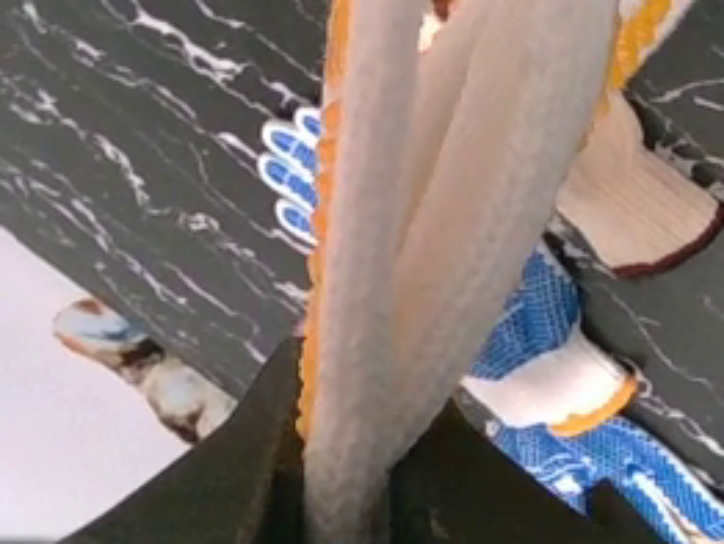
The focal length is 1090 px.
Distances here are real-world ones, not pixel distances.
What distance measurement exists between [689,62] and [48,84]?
413 millimetres

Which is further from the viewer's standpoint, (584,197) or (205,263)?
(205,263)

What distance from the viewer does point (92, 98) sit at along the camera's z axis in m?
0.631

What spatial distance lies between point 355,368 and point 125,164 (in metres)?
0.596

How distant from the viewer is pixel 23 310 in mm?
930

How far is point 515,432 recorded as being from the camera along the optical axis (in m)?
0.615

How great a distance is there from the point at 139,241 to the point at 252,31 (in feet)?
0.951

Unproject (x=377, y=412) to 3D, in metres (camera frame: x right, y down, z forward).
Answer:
(0.001, 0.013, 0.099)

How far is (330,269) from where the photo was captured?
0.327 feet

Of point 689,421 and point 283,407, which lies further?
point 689,421

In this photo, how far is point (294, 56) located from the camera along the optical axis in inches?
19.36

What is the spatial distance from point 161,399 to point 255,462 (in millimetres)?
854

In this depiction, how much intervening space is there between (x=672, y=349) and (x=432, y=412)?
16.40 inches

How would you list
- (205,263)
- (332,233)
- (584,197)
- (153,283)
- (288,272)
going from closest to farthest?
1. (332,233)
2. (584,197)
3. (288,272)
4. (205,263)
5. (153,283)

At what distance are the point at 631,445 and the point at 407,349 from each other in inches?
19.50

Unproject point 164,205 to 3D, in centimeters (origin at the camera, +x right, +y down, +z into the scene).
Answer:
(-12.4, -4.2, 68.2)

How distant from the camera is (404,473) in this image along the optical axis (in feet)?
0.317

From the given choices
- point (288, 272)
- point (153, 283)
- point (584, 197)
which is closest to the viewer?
point (584, 197)

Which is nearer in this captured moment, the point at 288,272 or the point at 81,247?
the point at 288,272

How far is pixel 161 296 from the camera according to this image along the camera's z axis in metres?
0.803

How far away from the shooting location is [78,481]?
88.7cm

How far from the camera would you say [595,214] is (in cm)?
43.1

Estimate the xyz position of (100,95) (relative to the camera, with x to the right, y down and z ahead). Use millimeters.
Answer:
(-150, -102, 621)
